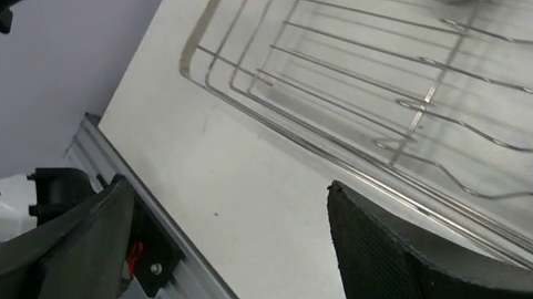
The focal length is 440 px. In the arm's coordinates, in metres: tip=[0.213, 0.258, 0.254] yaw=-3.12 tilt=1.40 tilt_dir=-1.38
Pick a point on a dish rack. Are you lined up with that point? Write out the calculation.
Dish rack: at (430, 98)
Where the gripper would land, going straight down: (468, 262)
Offset right in the image: about 0.000 m
Offset up in the image: about 0.133 m
Image right, in the arm's axes = (cos(yaw), sin(yaw)) = (cos(-3.12), sin(-3.12)) = (-1.000, -0.022)
Image up, in the arm's axes = (-sin(yaw), cos(yaw)) = (0.022, -1.000)
Move = offset right * image right + offset up * image up = 0.000 * (-1.000, -0.022) + 0.133 * (0.022, -1.000) = (0.003, -0.133) m
Goal = tip + move = (0.213, 0.258) + (0.003, -0.133) = (0.216, 0.125) m
Distance to move = sqrt(0.003^2 + (-0.133)^2) = 0.133 m
Lined up (within 0.02 m)? 0.133 >= 0.02, so no
